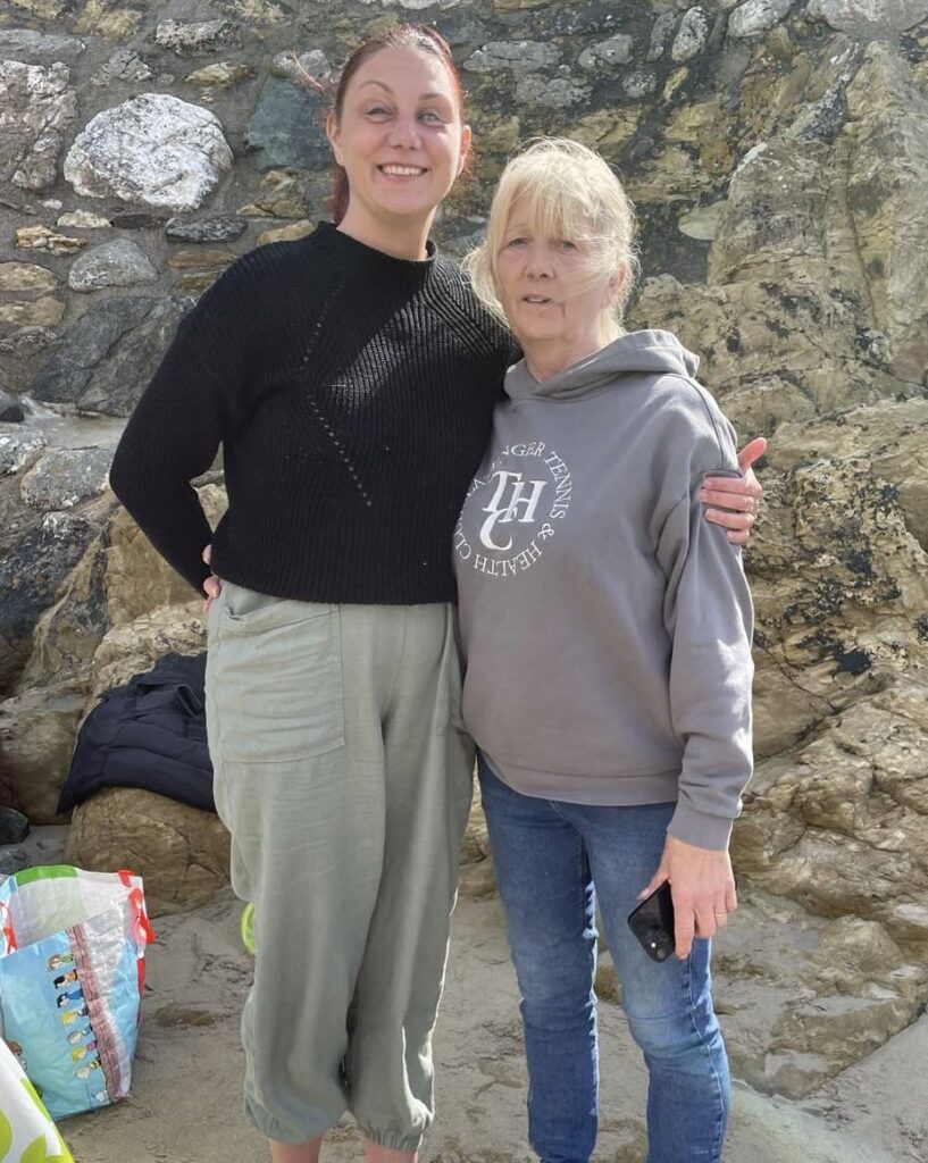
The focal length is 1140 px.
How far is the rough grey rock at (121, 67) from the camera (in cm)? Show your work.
Edge pixels: (90, 79), (153, 74)
Real size ≈ 26.7 cm
Size in pixels = √((153 − 90)² + (79 − 74)²) = 63 px
Depth = focal length × real size / size in pixels = 1140 × 26.7 / 63 = 483.1 cm
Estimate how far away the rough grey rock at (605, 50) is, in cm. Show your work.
Edge pixels: (578, 58), (632, 47)
Real size ≈ 21.0 cm
Size in pixels = √((632 − 578)² + (58 − 47)²) = 55 px
Depth = focal length × real size / size in pixels = 1140 × 21.0 / 55 = 435.3 cm
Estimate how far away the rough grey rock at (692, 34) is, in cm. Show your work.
Edge pixels: (701, 7), (679, 63)
Real size ≈ 21.7 cm
Size in pixels = √((701 − 679)² + (63 − 7)²) = 60 px
Depth = focal length × real size / size in pixels = 1140 × 21.7 / 60 = 412.3 cm
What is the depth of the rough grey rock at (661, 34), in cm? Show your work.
Edge pixels: (668, 11), (654, 61)
Real size ≈ 19.0 cm
Size in pixels = √((668 − 654)² + (61 − 11)²) = 52 px
Depth = focal length × real size / size in pixels = 1140 × 19.0 / 52 = 416.5 cm
